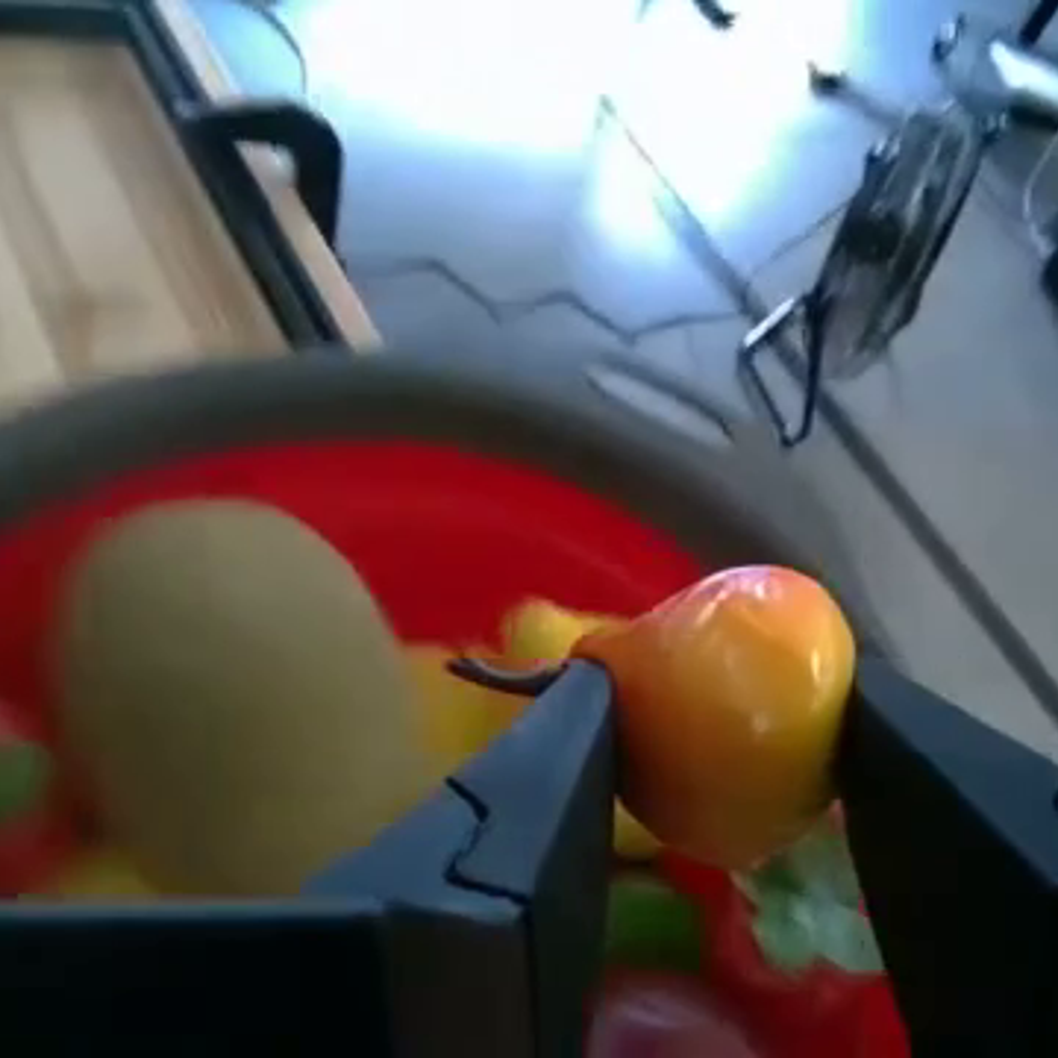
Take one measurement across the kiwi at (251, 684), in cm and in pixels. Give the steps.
Real size ≈ 4.6 cm
Edge pixels: (81, 763), (385, 623)
Apparent size = √((385 − 81)² + (763 − 623)²) = 335 px
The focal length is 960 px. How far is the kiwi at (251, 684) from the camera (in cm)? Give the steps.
Depth = focal length × real size ÷ apparent size = 960 × 4.6 ÷ 335 = 13.2 cm
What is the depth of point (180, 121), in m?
0.496
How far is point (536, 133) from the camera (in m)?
2.123
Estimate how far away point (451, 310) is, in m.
1.704
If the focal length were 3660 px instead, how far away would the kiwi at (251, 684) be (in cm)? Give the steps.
Depth = focal length × real size ÷ apparent size = 3660 × 4.6 ÷ 335 = 50.3 cm
